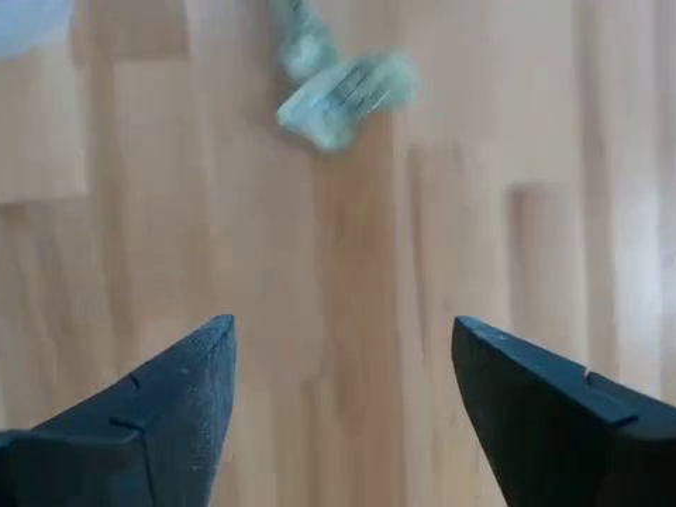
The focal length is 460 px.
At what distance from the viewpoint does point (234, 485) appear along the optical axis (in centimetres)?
19.2

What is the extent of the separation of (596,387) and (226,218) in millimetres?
145

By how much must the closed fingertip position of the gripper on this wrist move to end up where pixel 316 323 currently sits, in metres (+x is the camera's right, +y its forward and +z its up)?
(-0.012, 0.088, -0.011)

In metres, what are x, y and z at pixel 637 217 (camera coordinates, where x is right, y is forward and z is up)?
(0.150, 0.240, 0.018)

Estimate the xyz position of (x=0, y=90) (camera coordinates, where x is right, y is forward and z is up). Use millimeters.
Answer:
(-125, 159, 60)

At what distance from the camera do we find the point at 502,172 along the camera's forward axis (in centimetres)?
21.8

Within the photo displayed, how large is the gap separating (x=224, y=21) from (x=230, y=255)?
0.094 meters

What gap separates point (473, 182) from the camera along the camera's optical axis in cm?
21.4

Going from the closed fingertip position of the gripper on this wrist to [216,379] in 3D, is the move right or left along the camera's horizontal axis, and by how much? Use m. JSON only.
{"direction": "left", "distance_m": 0.026}

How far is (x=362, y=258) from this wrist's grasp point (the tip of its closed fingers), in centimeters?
9.4

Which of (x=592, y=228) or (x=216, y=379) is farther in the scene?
(x=592, y=228)

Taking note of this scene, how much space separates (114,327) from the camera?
0.175 meters

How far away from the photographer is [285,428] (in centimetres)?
19.7

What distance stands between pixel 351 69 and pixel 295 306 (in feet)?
0.339

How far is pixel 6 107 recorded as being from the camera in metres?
0.159

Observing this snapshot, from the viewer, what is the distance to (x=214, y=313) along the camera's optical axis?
185 millimetres

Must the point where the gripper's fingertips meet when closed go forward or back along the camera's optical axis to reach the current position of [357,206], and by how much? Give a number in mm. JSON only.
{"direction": "forward", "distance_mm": 90}

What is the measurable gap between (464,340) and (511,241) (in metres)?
0.134

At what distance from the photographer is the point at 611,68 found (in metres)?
0.231

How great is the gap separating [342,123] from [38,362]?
0.155 m

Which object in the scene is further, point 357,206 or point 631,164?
point 631,164

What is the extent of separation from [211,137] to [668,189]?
229 millimetres

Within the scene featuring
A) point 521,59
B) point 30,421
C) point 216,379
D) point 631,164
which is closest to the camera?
point 216,379

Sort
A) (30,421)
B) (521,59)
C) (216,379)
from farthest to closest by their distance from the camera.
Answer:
(521,59) > (30,421) > (216,379)

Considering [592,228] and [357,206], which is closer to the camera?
[357,206]

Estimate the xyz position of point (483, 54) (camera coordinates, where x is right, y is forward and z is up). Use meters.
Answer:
(0.066, 0.212, 0.091)

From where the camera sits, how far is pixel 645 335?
24.7 centimetres
